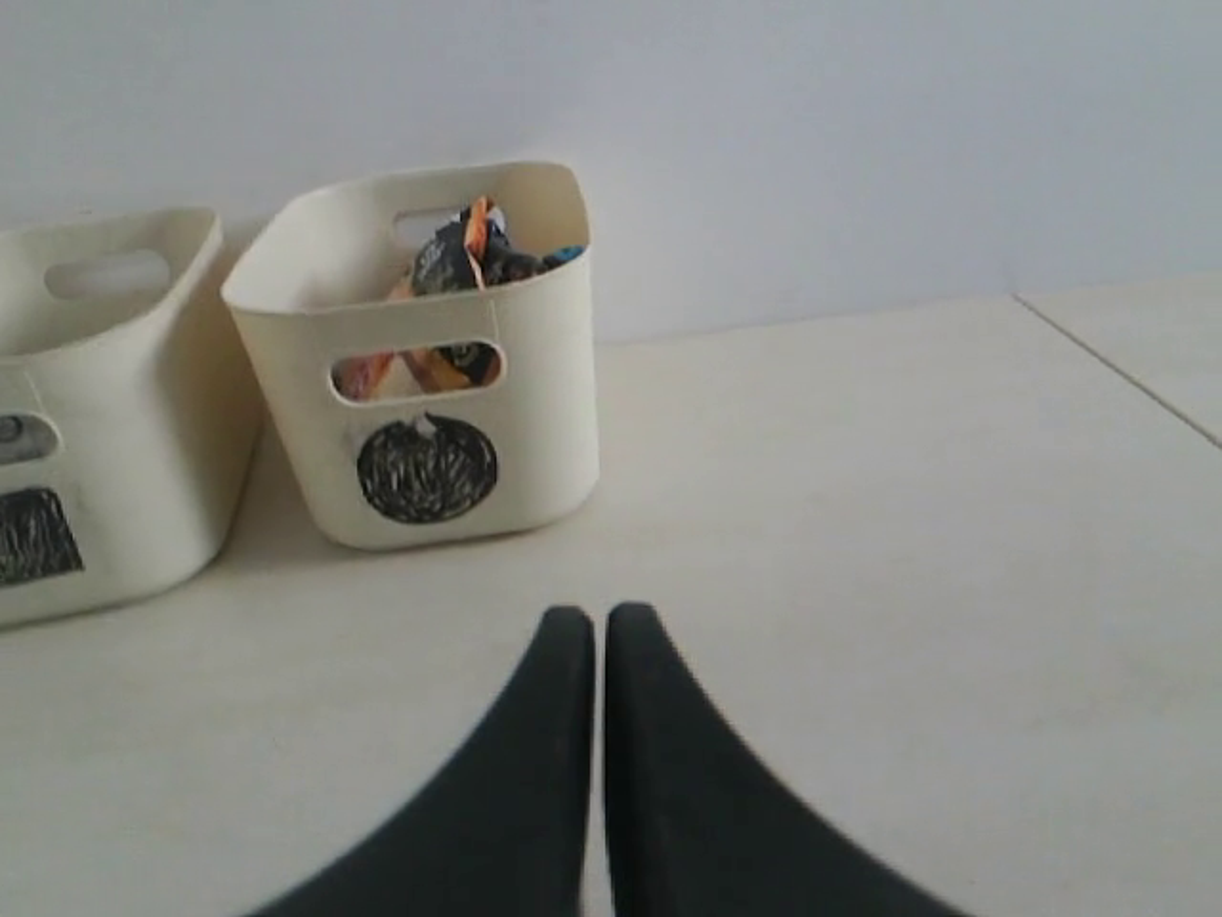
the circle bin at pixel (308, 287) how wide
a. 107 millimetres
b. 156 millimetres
b. 156 millimetres
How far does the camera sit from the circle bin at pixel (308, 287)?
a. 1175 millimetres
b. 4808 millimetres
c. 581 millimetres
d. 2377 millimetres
c. 581 millimetres
